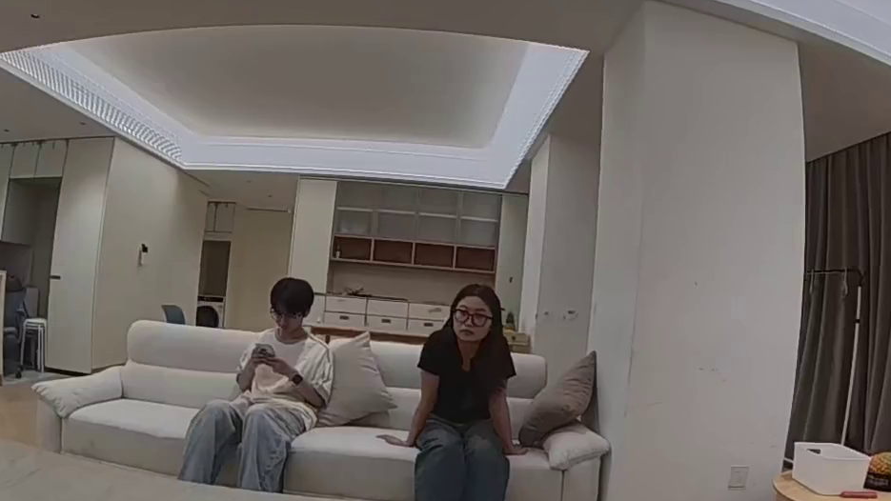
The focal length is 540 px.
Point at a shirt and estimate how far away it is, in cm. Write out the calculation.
Location: (462, 400)
Opposite edges: (439, 382), (511, 357)
Size in pixels = √((511 − 439)² + (382 − 357)²) = 76 px
Actual size ≈ 31.6 cm
Distance from the camera = focal length × actual size / size in pixels = 540 × 31.6 / 76 = 224.5 cm
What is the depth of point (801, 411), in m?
3.616
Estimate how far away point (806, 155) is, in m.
3.550
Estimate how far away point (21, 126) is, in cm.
380.3
